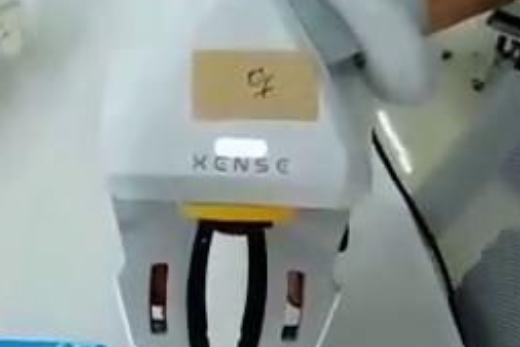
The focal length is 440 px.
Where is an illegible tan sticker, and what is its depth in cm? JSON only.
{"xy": [239, 85], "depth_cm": 8.5}
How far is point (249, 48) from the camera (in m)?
0.085
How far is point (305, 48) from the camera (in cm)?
8.5
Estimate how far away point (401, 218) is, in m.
0.362
